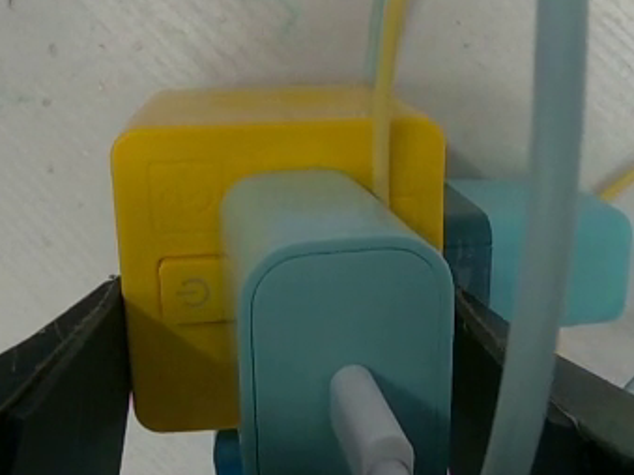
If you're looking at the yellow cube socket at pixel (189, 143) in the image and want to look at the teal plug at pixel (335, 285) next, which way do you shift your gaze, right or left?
right
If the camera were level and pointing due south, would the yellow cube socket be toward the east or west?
east
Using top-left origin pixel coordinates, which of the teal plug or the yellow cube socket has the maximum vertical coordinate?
the teal plug
